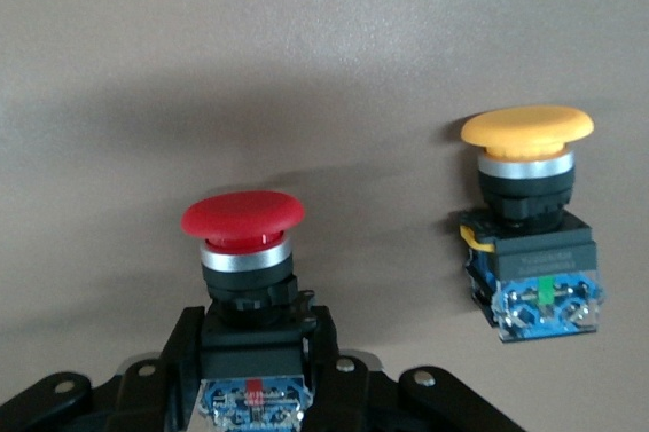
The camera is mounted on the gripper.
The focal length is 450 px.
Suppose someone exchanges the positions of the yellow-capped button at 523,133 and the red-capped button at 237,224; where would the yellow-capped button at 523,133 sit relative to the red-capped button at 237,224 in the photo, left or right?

left

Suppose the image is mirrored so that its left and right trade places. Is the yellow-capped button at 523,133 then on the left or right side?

left

